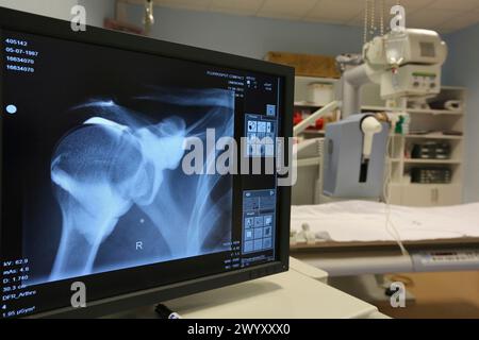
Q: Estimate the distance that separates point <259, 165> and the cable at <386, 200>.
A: Around 4.4 feet
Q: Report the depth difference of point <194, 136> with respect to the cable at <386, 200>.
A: Around -3.7 feet
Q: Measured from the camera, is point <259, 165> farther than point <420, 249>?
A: No
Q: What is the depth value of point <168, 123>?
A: Around 7.5 feet
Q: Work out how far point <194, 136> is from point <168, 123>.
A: Around 0.4 feet
